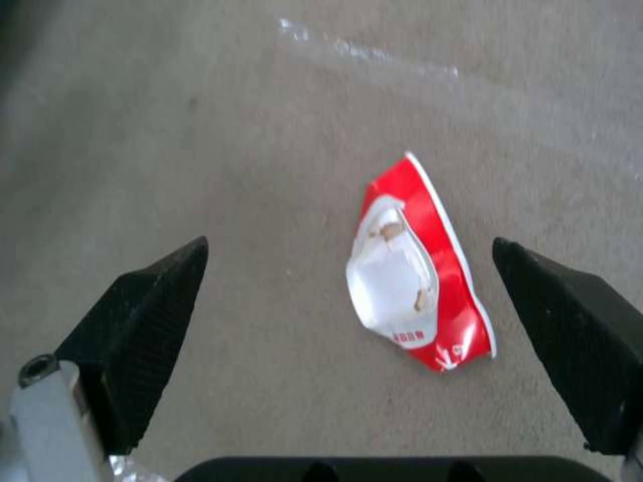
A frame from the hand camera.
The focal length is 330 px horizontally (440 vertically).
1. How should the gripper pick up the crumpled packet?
Close the fingers gently on its sides, since it looks thin and could crumple further.
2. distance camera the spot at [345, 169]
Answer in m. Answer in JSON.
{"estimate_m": 0.415}
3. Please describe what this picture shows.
A crumpled, shiny packet lies on a plain greyish-brown surface between the two dark fingers of a gripper, with a strip of clear tape or film near the top.
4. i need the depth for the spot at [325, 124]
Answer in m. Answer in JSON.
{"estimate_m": 0.440}
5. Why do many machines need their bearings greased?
Grease reduces friction and wear between the moving parts.
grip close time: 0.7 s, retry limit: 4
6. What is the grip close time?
0.7 s
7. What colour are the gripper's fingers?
The gripper's fingers are black.
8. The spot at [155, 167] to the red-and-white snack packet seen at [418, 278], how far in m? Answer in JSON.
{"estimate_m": 0.353}
